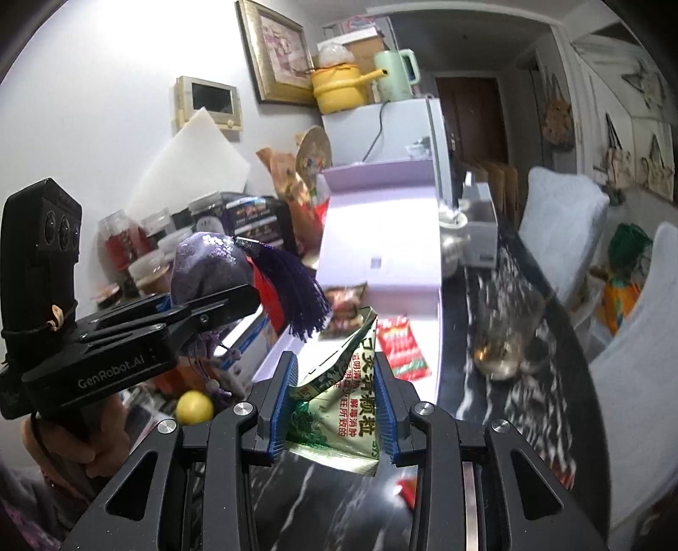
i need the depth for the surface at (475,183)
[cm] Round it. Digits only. 47
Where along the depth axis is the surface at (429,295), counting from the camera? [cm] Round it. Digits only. 40
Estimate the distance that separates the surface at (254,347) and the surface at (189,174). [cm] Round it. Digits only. 42
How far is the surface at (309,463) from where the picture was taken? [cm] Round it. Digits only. 25
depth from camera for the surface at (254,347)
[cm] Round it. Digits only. 37
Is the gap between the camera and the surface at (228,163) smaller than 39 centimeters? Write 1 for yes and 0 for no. 0
